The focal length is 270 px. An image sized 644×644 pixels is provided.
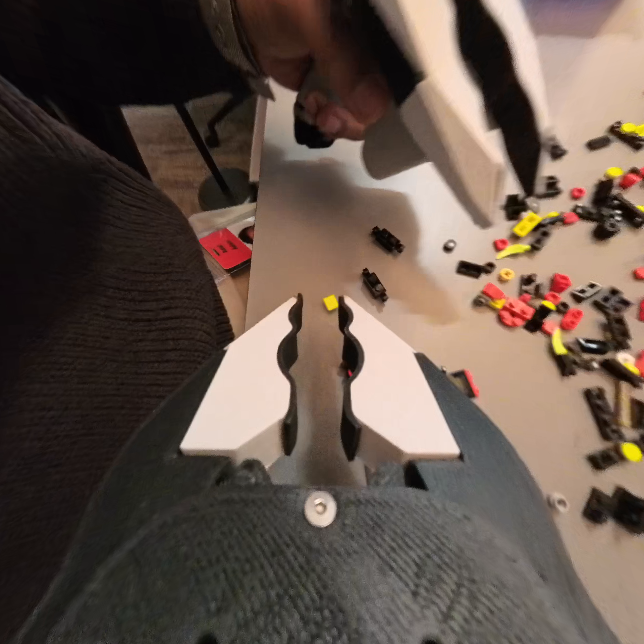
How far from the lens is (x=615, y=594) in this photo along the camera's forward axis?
13.0 cm

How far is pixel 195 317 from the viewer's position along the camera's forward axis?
0.597 feet

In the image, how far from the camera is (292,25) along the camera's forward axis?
12.6 centimetres

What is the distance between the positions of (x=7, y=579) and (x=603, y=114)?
465mm

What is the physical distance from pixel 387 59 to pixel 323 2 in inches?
1.72

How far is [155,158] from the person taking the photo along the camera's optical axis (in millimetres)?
1217

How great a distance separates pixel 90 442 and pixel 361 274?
182 mm

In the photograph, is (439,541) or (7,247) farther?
(7,247)

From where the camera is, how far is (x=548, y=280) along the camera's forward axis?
0.181 meters

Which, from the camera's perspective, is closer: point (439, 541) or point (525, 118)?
point (439, 541)

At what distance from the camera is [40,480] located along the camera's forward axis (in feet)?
0.401

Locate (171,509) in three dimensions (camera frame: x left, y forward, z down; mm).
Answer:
(29, 52, 36)

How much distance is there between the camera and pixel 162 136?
4.142 ft

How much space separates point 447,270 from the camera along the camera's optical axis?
18.9 cm

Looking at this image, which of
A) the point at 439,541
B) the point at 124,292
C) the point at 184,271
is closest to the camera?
the point at 439,541

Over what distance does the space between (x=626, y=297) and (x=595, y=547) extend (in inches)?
5.77

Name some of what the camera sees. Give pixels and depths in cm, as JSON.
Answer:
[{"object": "yellow tile", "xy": [330, 302], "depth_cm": 18.4}]

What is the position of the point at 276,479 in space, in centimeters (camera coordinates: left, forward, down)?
(2.7, 15.8, 9.2)
